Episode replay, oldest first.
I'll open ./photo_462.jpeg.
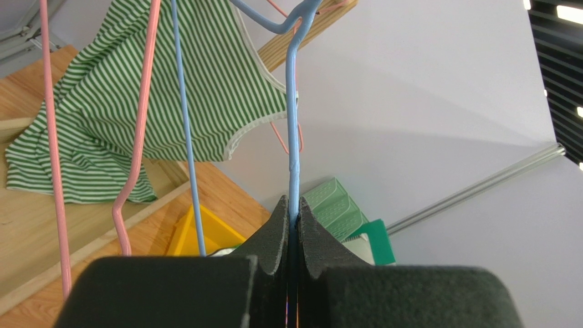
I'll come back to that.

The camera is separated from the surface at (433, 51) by 78.2 cm.
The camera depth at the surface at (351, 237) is 102.9 cm.
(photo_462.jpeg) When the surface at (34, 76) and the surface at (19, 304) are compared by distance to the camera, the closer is the surface at (19, 304).
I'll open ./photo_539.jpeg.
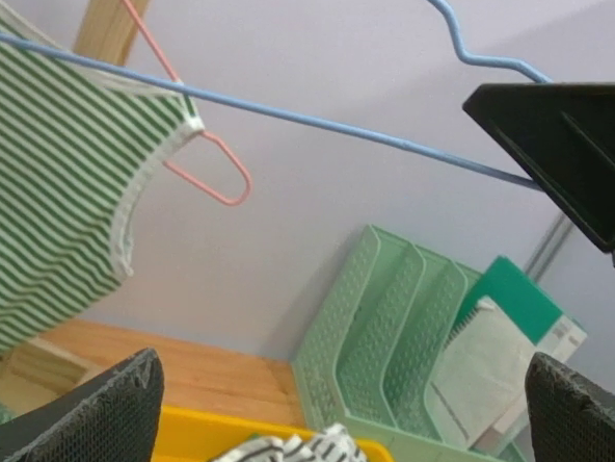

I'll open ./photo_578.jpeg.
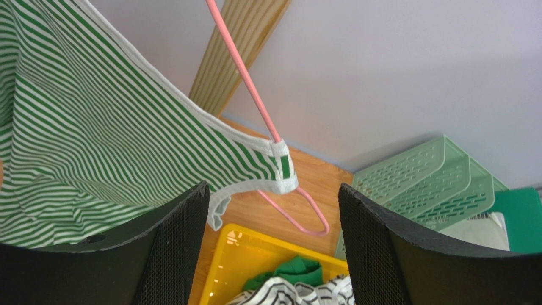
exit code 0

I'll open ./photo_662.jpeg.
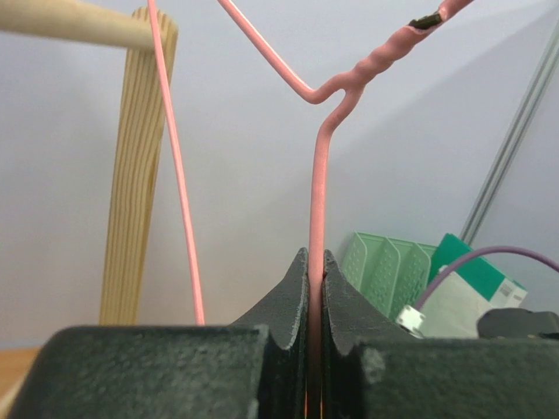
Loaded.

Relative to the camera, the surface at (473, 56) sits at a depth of 78.4 cm.
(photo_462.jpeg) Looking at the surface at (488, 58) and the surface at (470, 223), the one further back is the surface at (470, 223).
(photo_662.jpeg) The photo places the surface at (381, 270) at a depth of 83.8 cm.
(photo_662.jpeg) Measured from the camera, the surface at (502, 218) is 91.6 cm away.
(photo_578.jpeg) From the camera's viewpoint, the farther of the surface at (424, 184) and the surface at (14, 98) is the surface at (424, 184).
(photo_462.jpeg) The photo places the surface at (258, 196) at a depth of 103.4 cm.
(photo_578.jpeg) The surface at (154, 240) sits 8.3 cm from the camera.
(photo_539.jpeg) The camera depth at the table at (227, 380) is 99.3 cm.
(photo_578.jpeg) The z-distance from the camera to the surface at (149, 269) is 8.0 cm.
